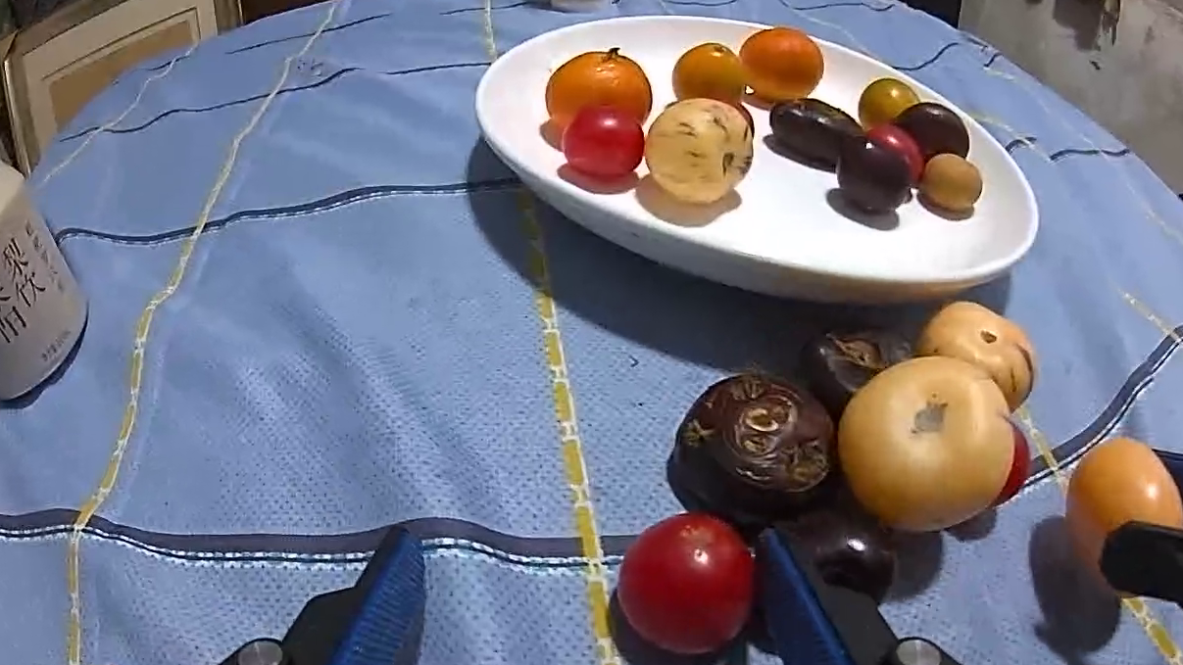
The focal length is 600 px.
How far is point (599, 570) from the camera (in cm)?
14.0
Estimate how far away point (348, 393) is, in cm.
16.9
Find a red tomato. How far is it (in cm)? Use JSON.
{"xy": [687, 581], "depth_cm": 11.2}
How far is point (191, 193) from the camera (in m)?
0.255
